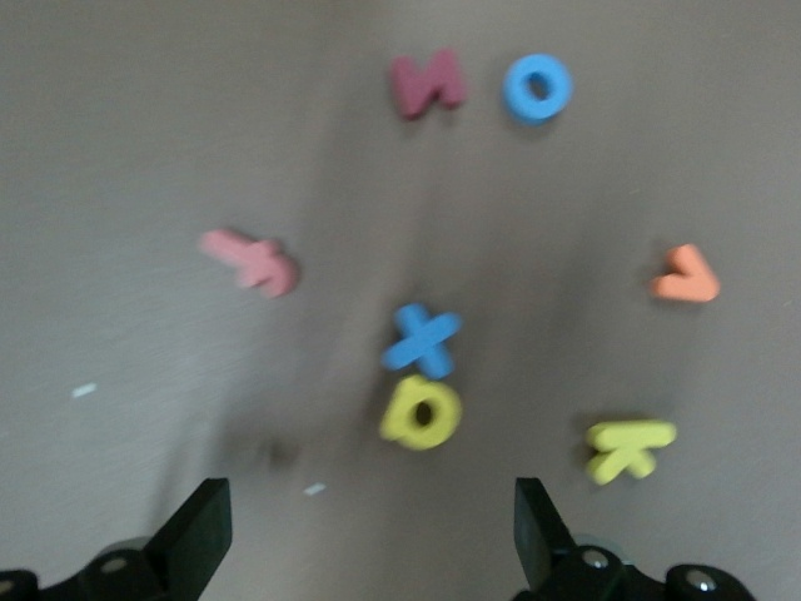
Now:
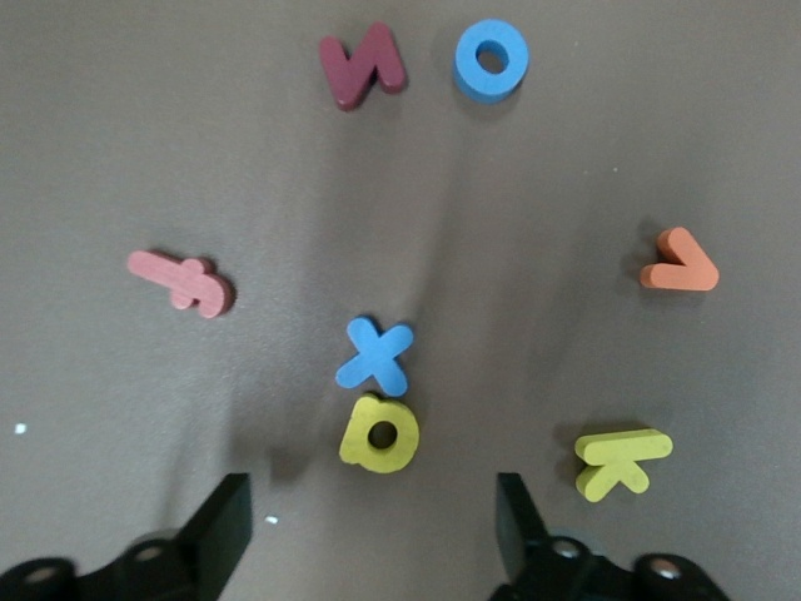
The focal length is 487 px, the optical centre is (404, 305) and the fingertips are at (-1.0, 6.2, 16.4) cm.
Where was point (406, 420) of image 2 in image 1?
[446, 401]
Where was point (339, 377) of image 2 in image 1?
[389, 357]
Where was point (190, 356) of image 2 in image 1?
[250, 331]
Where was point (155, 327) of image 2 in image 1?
[219, 303]
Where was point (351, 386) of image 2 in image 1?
[398, 366]
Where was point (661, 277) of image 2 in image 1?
[669, 287]
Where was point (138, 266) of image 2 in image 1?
[208, 245]
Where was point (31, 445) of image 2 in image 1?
[85, 407]
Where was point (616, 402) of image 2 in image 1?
[626, 394]
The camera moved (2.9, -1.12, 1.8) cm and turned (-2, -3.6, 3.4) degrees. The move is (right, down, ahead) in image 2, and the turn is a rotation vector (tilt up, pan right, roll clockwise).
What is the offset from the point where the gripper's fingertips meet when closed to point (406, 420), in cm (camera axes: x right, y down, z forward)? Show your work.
Match in image 1: (446, 401)
Lens distortion: small
Without the rotation = (446, 401) rotated by (2, 3.6, -3.4) degrees = (482, 381)
Shift in x = 482 − 406 = 76 px
Pixels from centre = 482 − 404 = 78 px
Depth = (focal length × move right − pixels from centre × move ahead) ÷ shift = (487 × 2.9 − 78 × 1.8) ÷ 76 = (1412.3 − 140.4) ÷ 76 = 1271.9 ÷ 76 = 16.7 cm
Right of the camera = (x − centre x) × depth ÷ focal length = (406 − 404) × 16.7 ÷ 487 = 0.1 cm
Down from the camera = (y − centre y) × depth ÷ focal length = (420 − 305) × 16.7 ÷ 487 = 3.9 cm
From the fingertips = (right, down, depth) − fingertips = (0.1, 3.9, 16.7) − (-1.0, 6.2, 16.4) = (1.1, -2.3, 0.3) cm
Between the fingers? no
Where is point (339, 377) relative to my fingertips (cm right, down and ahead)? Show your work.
Match in image 1: (389, 357)
Lens distortion: small
Without the rotation = (389, 357) rotated by (2, 3.6, -3.4) degrees = (422, 340)
Shift in x = 422 − 339 = 83 px
Pixels from centre = 422 − 404 = 18 px
Depth = (focal length × move right − pixels from centre × move ahead) ÷ shift = (487 × 2.9 − 18 × 1.8) ÷ 83 = (1412.3 − 32.4) ÷ 83 = 1379.9 ÷ 83 = 16.6 cm
Right of the camera = (x − centre x) × depth ÷ focal length = (339 − 404) × 16.6 ÷ 487 = -2.2 cm
Down from the camera = (y − centre y) × depth ÷ focal length = (377 − 305) × 16.6 ÷ 487 = 2.5 cm
From the fingertips = (right, down, depth) − fingertips = (-2.2, 2.5, 16.6) − (-1.0, 6.2, 16.4) = (-1.2, -3.7, 0.2) cm
Between the fingers? no
